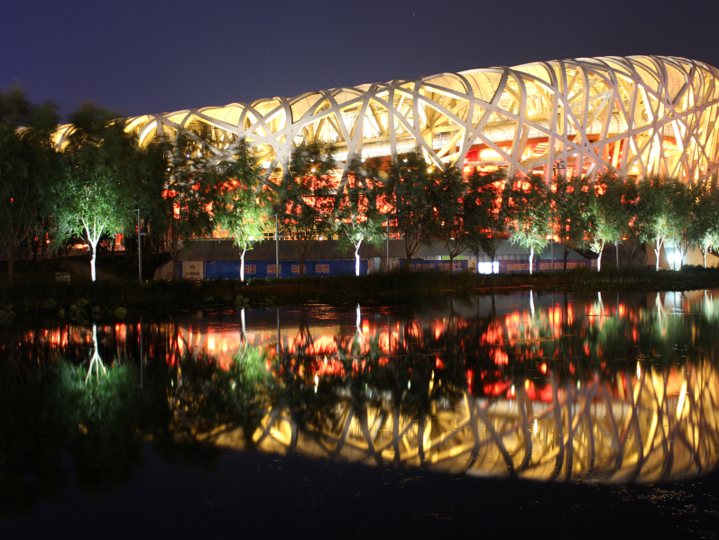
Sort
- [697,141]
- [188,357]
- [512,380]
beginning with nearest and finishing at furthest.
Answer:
[512,380] < [188,357] < [697,141]

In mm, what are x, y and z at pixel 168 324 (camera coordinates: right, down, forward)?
(-5044, 1437, 17248)

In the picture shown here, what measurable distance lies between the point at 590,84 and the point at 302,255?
34710 millimetres

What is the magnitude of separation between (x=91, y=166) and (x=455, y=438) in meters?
22.6

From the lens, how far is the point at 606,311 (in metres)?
19.8

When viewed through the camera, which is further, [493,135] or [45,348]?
[493,135]

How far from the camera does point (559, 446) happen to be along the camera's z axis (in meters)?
5.94

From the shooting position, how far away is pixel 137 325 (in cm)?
1712

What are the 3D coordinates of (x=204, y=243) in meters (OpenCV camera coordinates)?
(-10.08, -1.73, 42.44)

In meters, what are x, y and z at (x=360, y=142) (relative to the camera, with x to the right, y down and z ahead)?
(0.06, -9.70, 49.76)

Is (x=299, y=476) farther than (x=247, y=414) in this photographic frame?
No

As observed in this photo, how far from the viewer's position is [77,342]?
13593 mm

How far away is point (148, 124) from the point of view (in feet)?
178

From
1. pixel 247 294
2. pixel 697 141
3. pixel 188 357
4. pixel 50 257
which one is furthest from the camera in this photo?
pixel 697 141

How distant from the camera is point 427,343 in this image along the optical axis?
41.6 ft

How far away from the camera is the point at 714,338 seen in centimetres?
1342

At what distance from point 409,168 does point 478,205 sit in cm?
409

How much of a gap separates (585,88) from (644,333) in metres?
40.8

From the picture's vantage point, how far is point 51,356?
1163 cm

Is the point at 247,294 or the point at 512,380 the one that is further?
the point at 247,294

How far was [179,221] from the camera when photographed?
27721 mm

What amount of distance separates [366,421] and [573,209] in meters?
33.8

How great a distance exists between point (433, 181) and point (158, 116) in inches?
1237
